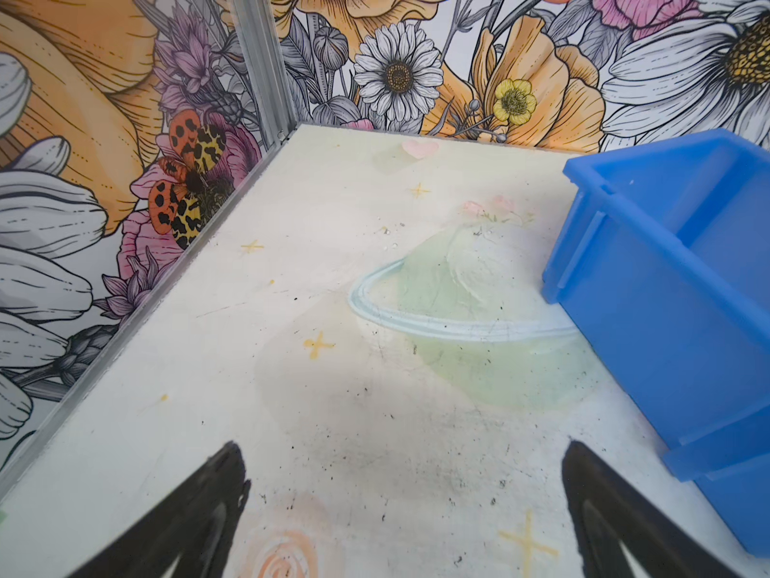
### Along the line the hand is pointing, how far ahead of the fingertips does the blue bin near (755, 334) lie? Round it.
6cm from the fingertips.

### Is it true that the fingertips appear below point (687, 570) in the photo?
No.

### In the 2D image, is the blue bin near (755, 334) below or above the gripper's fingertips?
In the 2D image, the blue bin near (755, 334) is above the gripper's fingertips.

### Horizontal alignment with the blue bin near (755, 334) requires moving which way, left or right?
Pretty sure it's right.

